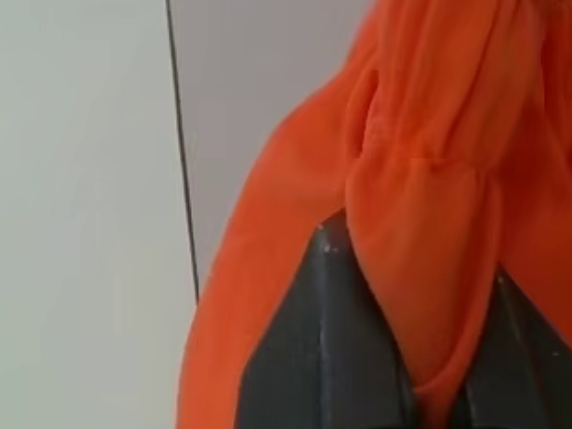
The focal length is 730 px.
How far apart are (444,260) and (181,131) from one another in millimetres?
334

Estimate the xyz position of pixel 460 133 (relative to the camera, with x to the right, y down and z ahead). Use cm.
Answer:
(1.7, -0.8, 7.0)

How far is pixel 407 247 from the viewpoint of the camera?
0.227 ft

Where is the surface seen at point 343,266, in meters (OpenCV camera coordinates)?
(0.006, 0.005, 0.073)

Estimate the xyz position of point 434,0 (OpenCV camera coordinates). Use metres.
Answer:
(0.015, -0.021, 0.070)

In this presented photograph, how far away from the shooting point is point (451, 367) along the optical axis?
6.7 cm

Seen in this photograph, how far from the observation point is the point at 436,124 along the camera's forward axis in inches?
2.77

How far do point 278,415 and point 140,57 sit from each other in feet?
1.24

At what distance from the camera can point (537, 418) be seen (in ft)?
0.20

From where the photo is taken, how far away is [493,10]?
0.07 meters

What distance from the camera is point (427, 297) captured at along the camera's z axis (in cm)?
6.9

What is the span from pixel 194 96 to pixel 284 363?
0.33m

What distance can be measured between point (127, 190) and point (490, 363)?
1.147 feet

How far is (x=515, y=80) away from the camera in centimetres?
7.0

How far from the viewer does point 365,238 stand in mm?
71

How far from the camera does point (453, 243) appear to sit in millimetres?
69
